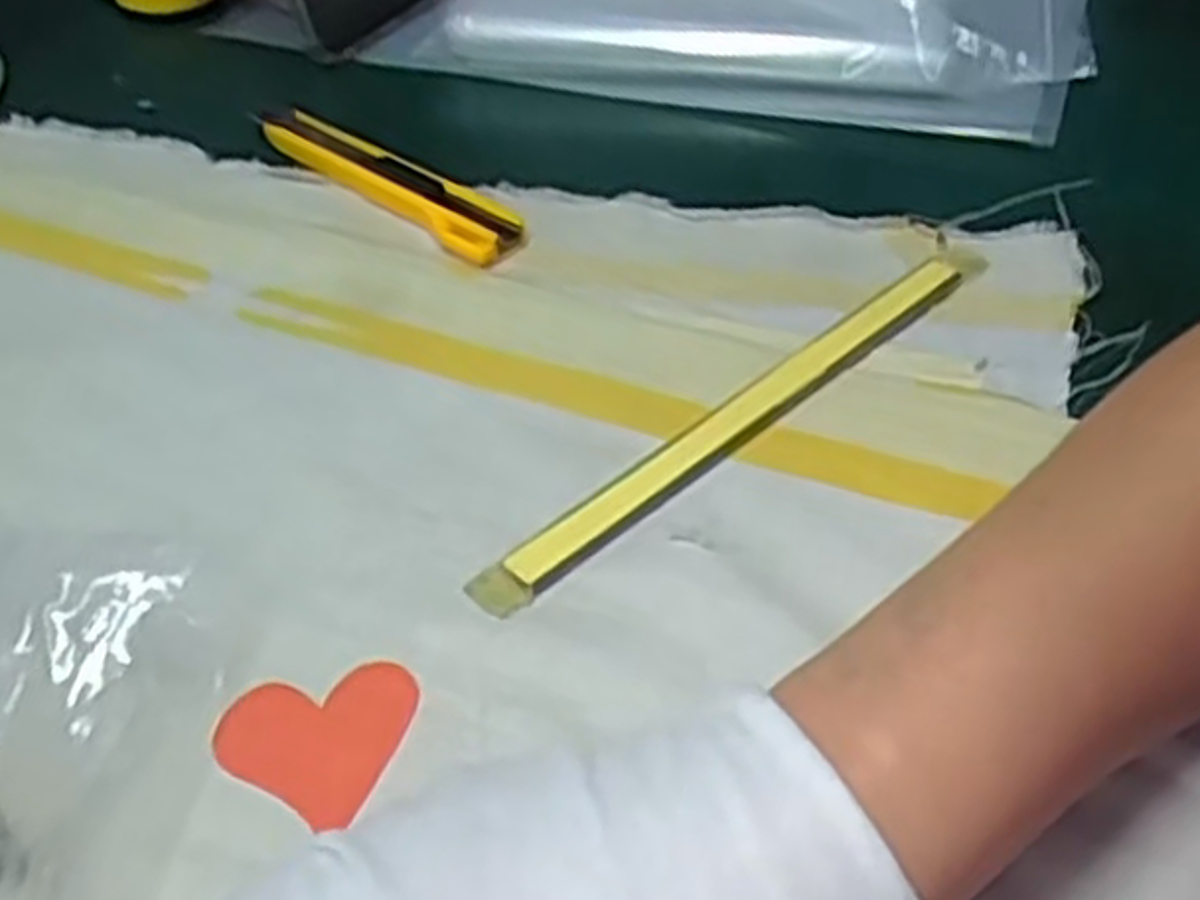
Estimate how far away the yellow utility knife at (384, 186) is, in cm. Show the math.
Edge pixels: (267, 115), (510, 253)
Physical span parallel to the image plane ≈ 9.4 cm
Apparent span = √((510 - 267)² + (253 - 115)²) = 279 px
Focal length ≈ 1270 px
Depth = focal length · physical span / apparent span = 1270 · 9.4 / 279 = 42.8 cm
